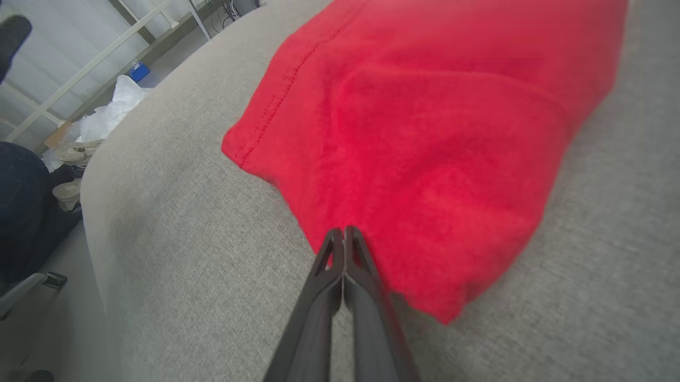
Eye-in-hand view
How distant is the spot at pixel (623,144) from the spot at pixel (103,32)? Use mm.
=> about 2685 millimeters
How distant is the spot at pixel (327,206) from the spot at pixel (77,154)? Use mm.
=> about 1410 millimeters
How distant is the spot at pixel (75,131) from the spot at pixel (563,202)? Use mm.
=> about 2029 millimeters
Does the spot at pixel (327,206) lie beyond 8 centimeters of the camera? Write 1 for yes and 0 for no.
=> 1
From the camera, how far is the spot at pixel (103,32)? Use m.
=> about 1.725 meters
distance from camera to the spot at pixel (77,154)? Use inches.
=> about 40.1 inches
